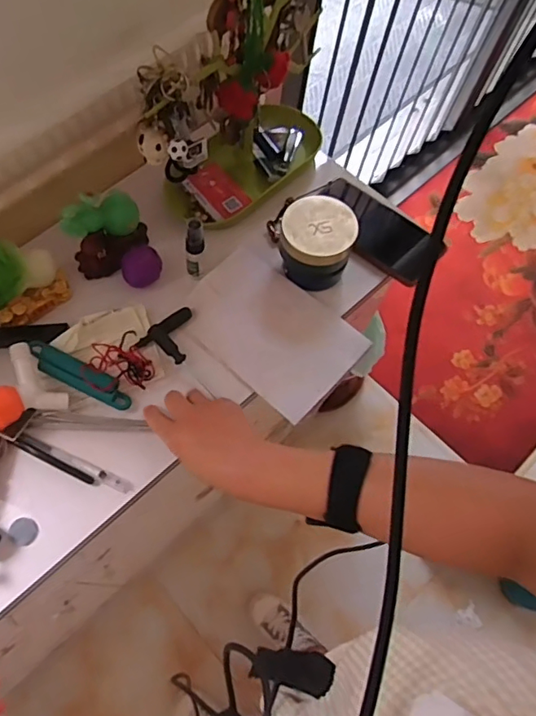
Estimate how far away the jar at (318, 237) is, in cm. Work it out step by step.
Edges: (318, 195), (318, 291)
Actual size ≈ 10.7 cm
Size in pixels = 291 − 195 = 96 px
Focal length ≈ 520 px
Depth = focal length × actual size / size in pixels = 520 × 10.7 / 96 = 58.0 cm
